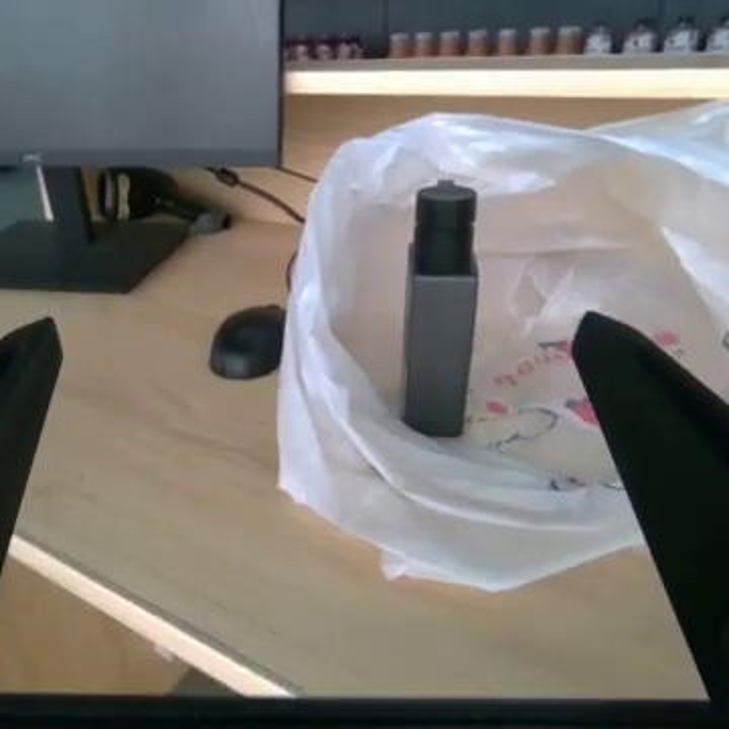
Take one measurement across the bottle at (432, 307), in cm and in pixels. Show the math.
Actual span ≈ 3.5 cm
Edges: (405, 306), (474, 311)
Span in the image = √((474 - 405)² + (311 - 306)²) = 69 px
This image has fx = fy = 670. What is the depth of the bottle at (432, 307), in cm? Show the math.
Distance from the camera = focal length · actual span / span in the image = 670 · 3.5 / 69 = 34.0 cm
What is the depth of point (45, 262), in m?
0.668
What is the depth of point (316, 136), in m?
0.655
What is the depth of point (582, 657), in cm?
26.2
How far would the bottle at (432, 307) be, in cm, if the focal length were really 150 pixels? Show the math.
Distance from the camera = focal length · actual span / span in the image = 150 · 3.5 / 69 = 7.6 cm
